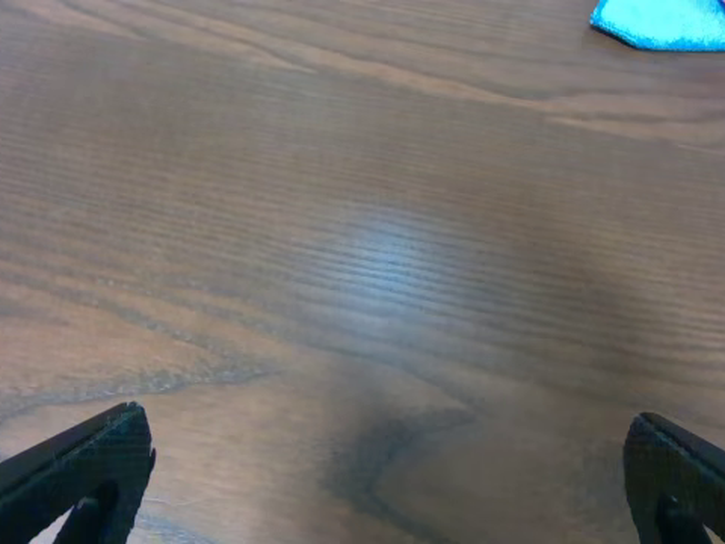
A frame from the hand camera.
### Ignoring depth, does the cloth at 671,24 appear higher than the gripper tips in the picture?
Yes.

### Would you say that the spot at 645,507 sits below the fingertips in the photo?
Yes.

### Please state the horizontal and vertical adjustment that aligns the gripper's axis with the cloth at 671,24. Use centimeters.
It's 19.1 centimeters right and 8.5 centimeters up.

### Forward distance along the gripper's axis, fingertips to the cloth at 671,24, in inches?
Approx. 11.6 inches.

